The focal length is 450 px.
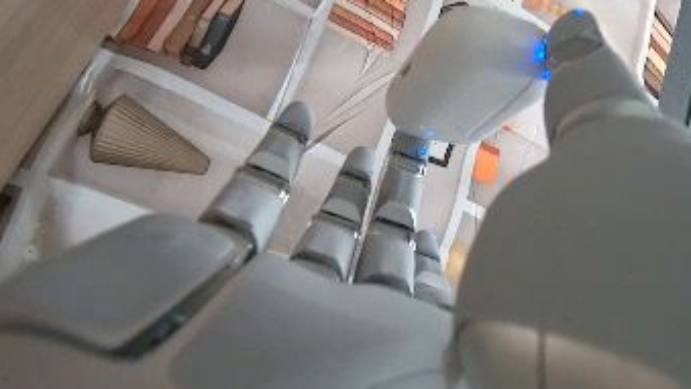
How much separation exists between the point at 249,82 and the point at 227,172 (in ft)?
0.366

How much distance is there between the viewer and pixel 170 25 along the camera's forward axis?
0.609 m

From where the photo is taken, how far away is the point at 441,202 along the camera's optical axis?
671 millimetres

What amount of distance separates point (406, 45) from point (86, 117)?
1.367 ft

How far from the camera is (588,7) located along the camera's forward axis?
2.565ft

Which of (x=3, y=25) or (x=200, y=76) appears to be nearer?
(x=3, y=25)

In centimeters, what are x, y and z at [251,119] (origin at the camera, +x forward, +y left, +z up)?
(62.5, 11.7, 9.2)

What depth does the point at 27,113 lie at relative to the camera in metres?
0.515

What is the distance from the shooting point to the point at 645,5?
81.8 cm

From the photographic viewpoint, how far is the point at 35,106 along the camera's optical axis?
52.2 centimetres

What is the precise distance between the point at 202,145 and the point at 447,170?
1.122 ft

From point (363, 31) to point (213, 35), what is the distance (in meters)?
0.204

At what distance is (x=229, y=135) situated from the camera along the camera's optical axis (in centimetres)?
61.8

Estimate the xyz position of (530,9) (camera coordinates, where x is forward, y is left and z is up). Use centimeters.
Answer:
(75.1, -33.1, 30.6)

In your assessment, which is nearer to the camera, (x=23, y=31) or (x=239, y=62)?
(x=23, y=31)

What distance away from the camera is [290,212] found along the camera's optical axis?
2.042 feet

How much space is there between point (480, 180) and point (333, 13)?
321mm

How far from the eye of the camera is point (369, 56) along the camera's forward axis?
2.183 ft

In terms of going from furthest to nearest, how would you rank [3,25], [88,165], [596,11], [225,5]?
[596,11] > [225,5] > [88,165] > [3,25]

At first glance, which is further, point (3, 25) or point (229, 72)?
point (229, 72)

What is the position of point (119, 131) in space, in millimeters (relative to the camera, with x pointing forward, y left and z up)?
(575, 251, 68)

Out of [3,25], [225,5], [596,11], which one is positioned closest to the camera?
[3,25]

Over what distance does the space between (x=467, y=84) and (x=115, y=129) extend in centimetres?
53.8
